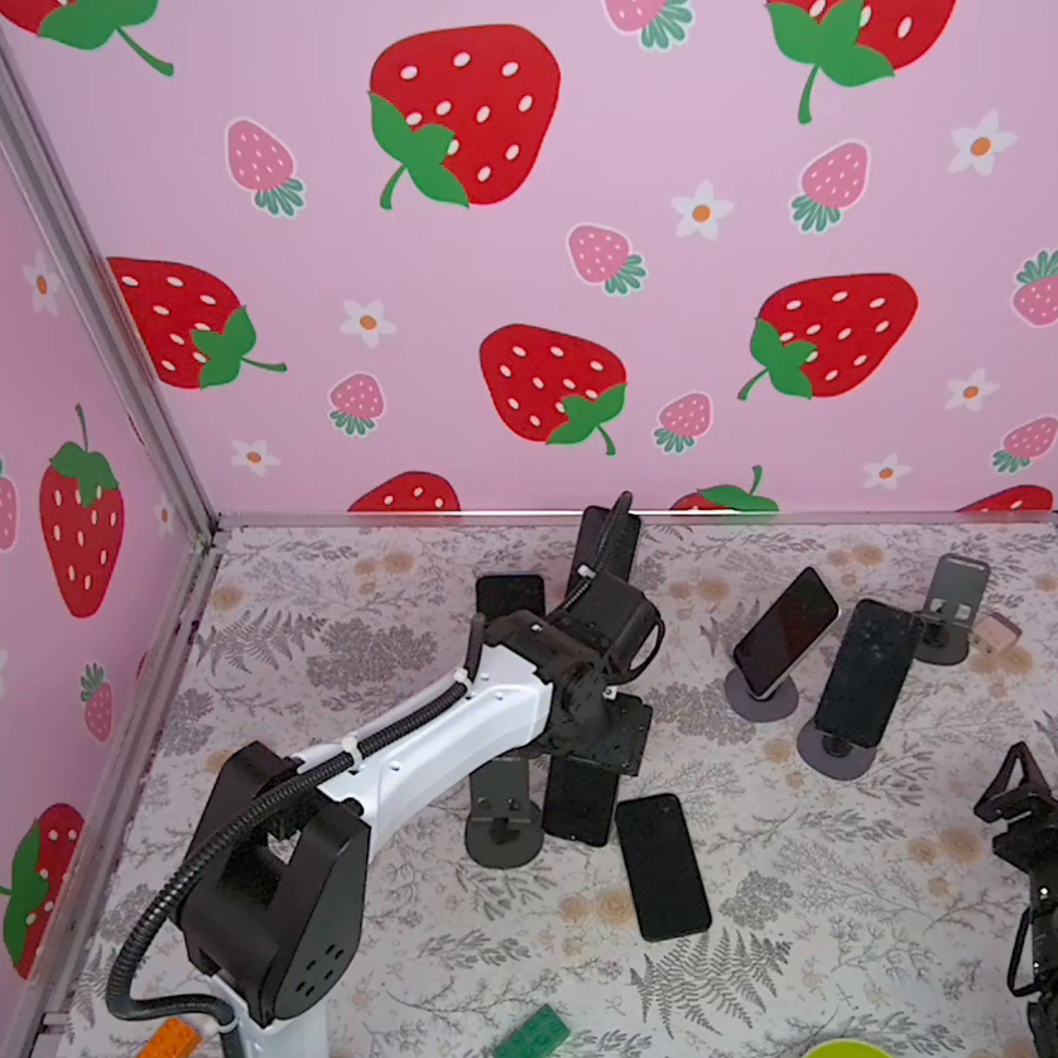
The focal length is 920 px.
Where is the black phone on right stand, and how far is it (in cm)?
(870, 667), 93.8 cm
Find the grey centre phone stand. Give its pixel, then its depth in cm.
(756, 711), 103.9 cm
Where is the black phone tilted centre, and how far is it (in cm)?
(804, 602), 97.2 cm
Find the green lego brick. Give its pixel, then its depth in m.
(519, 1056), 0.808 m
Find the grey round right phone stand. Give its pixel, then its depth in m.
(845, 760), 1.003 m
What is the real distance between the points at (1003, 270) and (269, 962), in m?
0.979
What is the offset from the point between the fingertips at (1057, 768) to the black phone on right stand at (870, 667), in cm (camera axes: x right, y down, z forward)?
-13.4, -8.3, 11.1
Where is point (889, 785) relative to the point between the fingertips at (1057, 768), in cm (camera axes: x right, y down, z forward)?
-9.9, 4.7, 16.0
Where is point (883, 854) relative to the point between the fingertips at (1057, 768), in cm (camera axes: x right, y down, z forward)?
-12.2, 10.6, 11.0
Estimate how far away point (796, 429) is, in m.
1.167
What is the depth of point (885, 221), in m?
1.392
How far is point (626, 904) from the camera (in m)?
0.902
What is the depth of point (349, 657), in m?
1.098
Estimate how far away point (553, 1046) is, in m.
0.819
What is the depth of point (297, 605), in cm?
114.6
